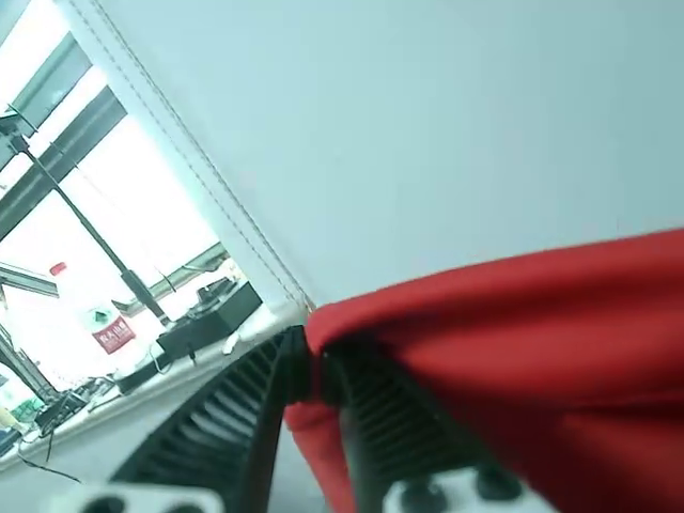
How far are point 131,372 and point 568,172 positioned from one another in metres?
0.798

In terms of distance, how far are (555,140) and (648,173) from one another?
99mm

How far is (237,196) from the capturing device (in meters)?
0.657

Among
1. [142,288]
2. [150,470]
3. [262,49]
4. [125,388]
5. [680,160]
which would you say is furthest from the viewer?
[142,288]

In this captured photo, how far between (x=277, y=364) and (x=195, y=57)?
1.946ft

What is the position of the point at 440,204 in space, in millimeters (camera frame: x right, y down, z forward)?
(121, -63, 578)

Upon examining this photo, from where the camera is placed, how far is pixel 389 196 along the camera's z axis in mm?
593

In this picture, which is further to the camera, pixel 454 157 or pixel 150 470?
pixel 454 157

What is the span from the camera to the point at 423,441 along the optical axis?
0.289ft

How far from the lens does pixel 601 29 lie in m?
0.473

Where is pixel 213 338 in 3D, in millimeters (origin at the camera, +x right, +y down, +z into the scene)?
(-217, 138, 824)

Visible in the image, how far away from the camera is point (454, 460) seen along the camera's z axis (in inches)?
3.30

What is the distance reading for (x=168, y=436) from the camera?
0.089 meters

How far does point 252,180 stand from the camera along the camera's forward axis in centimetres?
64.2

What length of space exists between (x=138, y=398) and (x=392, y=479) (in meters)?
0.902

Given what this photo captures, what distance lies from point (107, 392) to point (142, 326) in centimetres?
17.0

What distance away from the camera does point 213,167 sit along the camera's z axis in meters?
0.649

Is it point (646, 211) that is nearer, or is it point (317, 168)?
point (646, 211)

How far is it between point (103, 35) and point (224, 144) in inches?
8.14

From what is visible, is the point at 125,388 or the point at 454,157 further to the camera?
the point at 125,388

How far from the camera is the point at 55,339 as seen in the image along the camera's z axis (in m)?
1.275

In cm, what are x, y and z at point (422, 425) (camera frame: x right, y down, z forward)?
(1.6, 3.2, 9.2)

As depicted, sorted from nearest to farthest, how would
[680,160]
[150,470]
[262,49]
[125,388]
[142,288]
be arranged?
[150,470]
[680,160]
[262,49]
[125,388]
[142,288]
